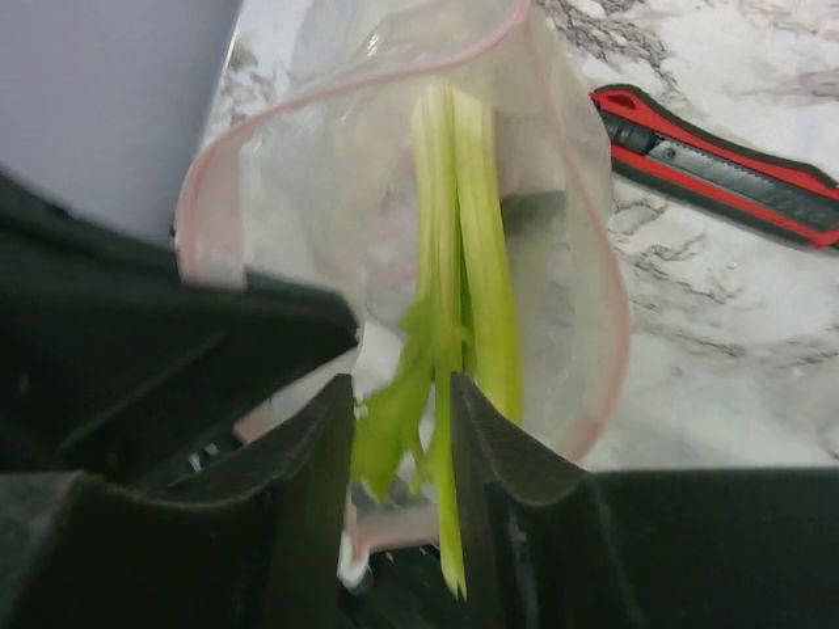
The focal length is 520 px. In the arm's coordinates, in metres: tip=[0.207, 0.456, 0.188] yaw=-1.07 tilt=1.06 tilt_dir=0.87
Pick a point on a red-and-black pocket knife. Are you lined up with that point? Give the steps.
Red-and-black pocket knife: pixel (781, 197)
Where the gripper would land if lowered vertically: (574, 369)
Offset right in the image: about 0.102 m
Offset up in the image: about 0.078 m
Image right, in the arm's axes = (cos(yaw), sin(yaw)) = (cos(-1.07), sin(-1.07)) = (0.480, -0.877)
Image up, in the arm's axes = (-sin(yaw), cos(yaw)) = (0.877, 0.480)
Move = offset right * image right + offset up * image up = 0.102 * (0.480, -0.877) + 0.078 * (0.877, 0.480) = (0.117, -0.052) m
New position = tip + move = (0.207, 0.456) + (0.117, -0.052) = (0.324, 0.404) m
Distance to move = sqrt(0.117^2 + (-0.052)^2) = 0.128 m
Lined up (within 0.02 m)? 0.128 >= 0.02, so no
